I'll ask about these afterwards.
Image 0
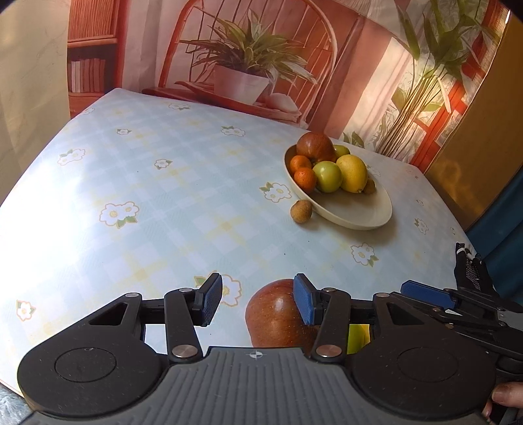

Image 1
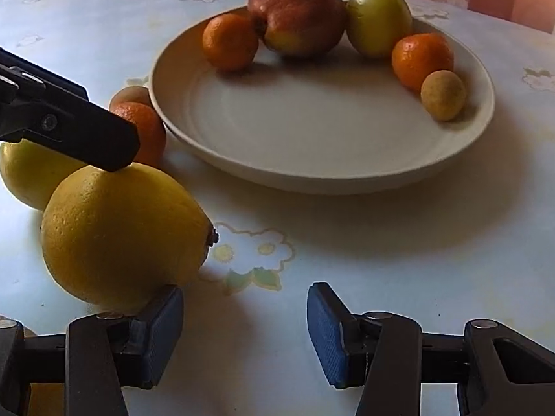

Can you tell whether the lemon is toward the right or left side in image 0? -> Right.
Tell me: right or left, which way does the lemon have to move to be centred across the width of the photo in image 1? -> Right.
